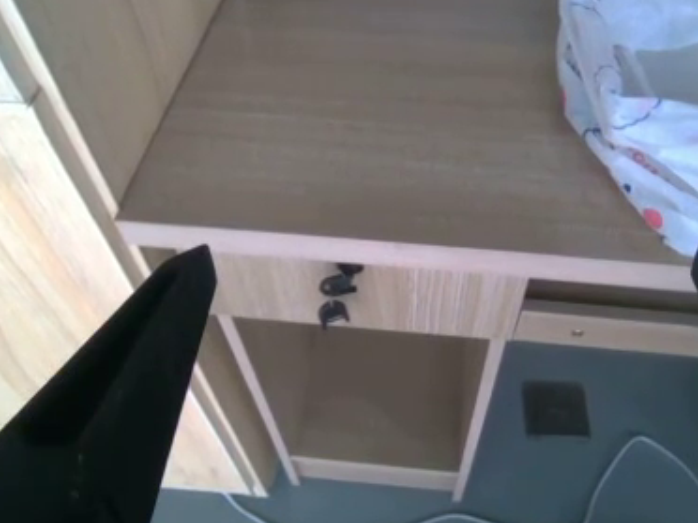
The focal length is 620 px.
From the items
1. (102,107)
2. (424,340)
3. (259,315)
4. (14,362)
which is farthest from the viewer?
(424,340)

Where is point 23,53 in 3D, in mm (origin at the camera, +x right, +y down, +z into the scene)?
(-193, -123, 393)

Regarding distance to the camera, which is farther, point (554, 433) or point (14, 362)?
point (554, 433)

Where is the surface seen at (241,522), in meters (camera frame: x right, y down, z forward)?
(-0.174, 0.431, 1.022)

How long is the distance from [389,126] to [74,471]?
492 mm

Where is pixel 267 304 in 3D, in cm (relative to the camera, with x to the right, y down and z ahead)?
(-7.1, 4.1, 56.7)

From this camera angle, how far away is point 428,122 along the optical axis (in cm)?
54.6

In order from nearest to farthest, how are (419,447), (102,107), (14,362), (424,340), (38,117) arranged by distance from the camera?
(38,117), (102,107), (14,362), (419,447), (424,340)

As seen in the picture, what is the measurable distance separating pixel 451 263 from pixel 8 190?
32.6 cm

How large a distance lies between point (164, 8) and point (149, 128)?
0.347ft

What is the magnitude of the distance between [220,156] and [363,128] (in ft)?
0.402

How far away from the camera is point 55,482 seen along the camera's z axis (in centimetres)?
7.8

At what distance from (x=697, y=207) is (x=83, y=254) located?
46.7cm

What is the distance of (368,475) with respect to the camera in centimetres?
99.5

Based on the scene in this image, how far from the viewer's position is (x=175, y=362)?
113 millimetres

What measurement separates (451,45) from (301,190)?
23.8 centimetres

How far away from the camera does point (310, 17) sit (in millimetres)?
656

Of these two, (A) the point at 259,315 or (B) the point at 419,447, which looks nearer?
(A) the point at 259,315

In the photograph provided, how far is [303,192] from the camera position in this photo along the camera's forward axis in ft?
1.643

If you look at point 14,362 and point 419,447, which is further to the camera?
point 419,447

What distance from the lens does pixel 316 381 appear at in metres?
1.032

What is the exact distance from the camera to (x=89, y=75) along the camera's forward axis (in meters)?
0.447

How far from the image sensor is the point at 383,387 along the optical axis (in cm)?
102.0
